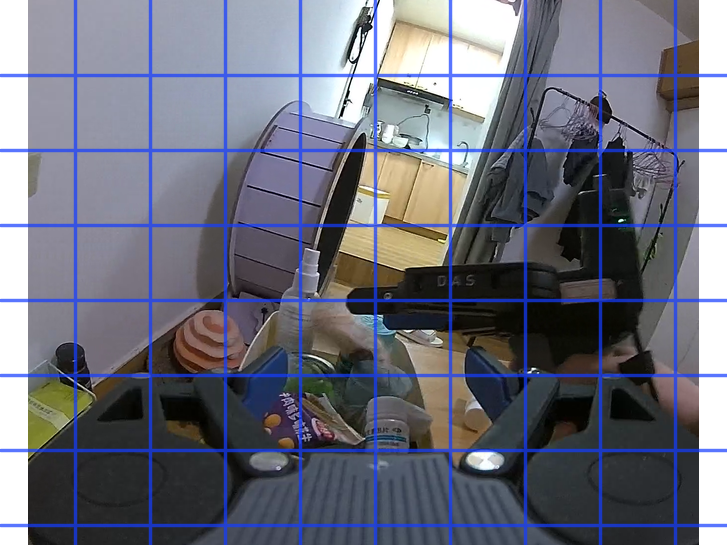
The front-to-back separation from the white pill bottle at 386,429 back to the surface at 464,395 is 22.6 cm.
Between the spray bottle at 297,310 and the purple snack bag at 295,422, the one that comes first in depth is the purple snack bag.
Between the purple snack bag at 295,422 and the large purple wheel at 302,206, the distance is 91.4 cm.
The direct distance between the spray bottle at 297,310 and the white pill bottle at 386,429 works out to 15.5 cm.
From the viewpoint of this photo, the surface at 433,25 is 320.1 cm away.
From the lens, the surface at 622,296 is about 16.5 cm away.
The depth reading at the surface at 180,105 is 77.0 cm.
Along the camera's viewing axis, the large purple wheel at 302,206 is 105.9 cm out.
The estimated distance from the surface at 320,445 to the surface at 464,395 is 28.7 cm.
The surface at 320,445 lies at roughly 19.1 cm from the camera.
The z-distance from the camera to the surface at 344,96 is 243.0 cm.
